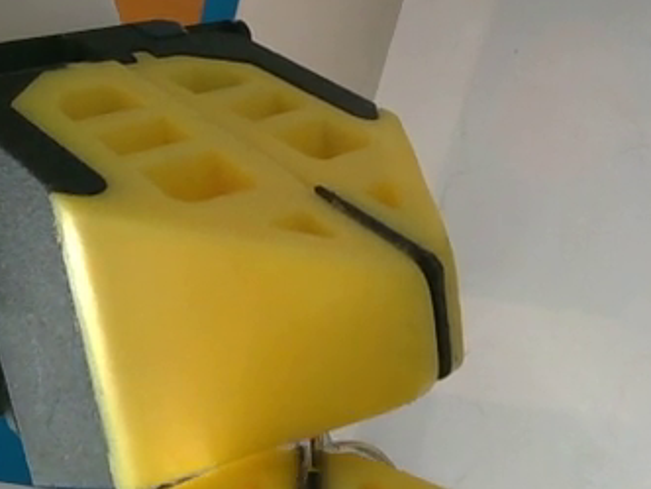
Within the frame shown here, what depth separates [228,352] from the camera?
0.08m

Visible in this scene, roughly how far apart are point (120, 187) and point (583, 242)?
1.037ft

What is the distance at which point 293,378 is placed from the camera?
7.9 cm

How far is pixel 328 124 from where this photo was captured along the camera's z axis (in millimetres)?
103

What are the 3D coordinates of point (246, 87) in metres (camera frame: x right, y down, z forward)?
(-0.011, -0.023, 0.110)

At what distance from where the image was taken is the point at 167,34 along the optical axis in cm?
12.4

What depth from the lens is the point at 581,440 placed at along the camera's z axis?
1.115 ft

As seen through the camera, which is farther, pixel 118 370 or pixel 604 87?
pixel 604 87

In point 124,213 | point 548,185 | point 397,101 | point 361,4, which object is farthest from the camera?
point 361,4

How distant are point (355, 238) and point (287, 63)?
0.05 meters

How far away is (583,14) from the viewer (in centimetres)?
39.7

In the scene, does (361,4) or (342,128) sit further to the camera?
(361,4)

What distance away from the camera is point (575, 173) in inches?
14.94

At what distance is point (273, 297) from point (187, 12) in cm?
67.2

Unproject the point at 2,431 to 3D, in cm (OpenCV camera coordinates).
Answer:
(-29.7, 17.1, 70.7)

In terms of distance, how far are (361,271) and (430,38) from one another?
54.5 centimetres

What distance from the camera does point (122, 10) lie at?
2.254ft

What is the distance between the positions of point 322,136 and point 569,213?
30.1cm

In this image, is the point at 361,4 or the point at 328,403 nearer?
the point at 328,403

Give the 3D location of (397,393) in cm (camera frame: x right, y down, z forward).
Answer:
(0.7, 1.5, 7.9)

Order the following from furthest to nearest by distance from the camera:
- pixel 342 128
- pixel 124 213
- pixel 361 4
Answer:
pixel 361 4 > pixel 342 128 > pixel 124 213

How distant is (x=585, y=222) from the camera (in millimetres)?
366
